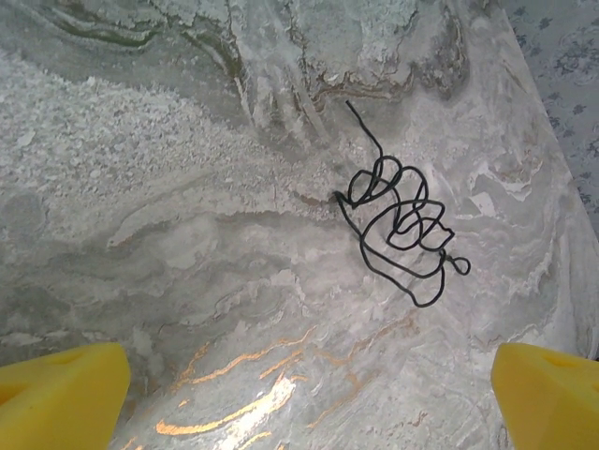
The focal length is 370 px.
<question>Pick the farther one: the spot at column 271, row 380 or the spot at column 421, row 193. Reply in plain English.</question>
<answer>Looks like the spot at column 421, row 193.</answer>
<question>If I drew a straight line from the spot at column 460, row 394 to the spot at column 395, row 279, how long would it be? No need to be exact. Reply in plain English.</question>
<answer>Looks like 84 millimetres.</answer>
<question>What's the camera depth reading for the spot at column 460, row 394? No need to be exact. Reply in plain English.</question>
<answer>Its depth is about 216 millimetres.</answer>
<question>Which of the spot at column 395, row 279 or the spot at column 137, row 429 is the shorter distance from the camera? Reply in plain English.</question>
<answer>It looks like the spot at column 137, row 429 is nearer.</answer>
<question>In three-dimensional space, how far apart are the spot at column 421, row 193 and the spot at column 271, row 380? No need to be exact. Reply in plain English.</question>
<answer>Estimated: 148 millimetres.</answer>
